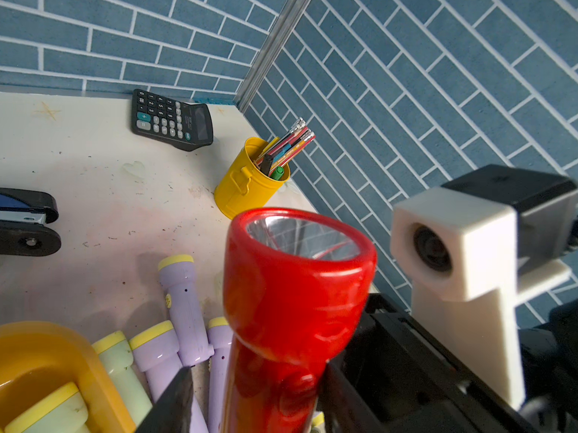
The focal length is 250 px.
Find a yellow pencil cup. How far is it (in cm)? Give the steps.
Position in the image: (246, 188)
Endpoints: (231, 165), (268, 199)
Size in the image = √((268 − 231)² + (199 − 165)²) = 50 px
Actual size ≈ 8.3 cm
Distance from the camera = focal length × actual size ÷ size in the image = 250 × 8.3 ÷ 50 = 41.5 cm
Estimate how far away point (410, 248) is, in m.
0.101
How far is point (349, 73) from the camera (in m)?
0.579
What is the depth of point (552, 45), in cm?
39.8
